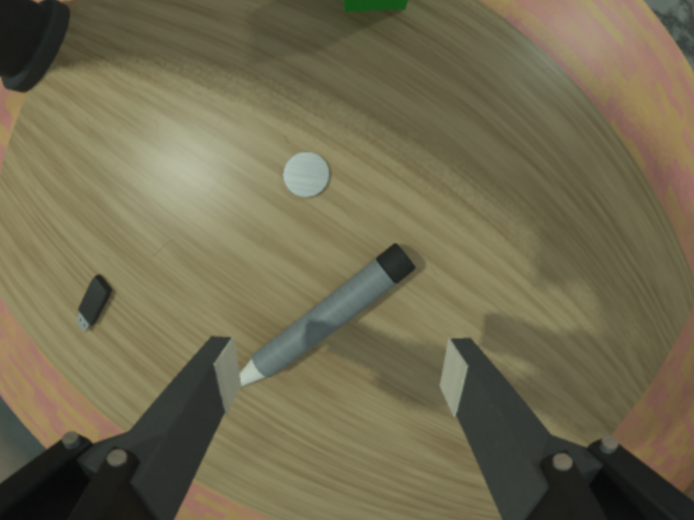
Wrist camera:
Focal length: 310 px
Q1. Give me the depth of the coin at pixel column 305, row 174.
A1. 14.8 cm

Q2. I'd like the distance from the camera to the marker at pixel column 329, row 313.
A2. 14.7 cm

Q3. Find the depth of the spot at pixel column 458, row 241.
A3. 15.7 cm

Q4. The spot at pixel column 330, row 196 is less than 40 cm from camera, true? Return a boolean.
A4. true

Q5. What is the distance between the camera and the spot at pixel column 606, row 119?
A5. 14.0 cm

Q6. What is the Euclidean distance between the marker at pixel column 329, row 313 and the spot at pixel column 458, row 241?
A6. 7.7 cm

Q7. Quick one: depth of the USB stick at pixel column 93, row 302?
A7. 15.7 cm

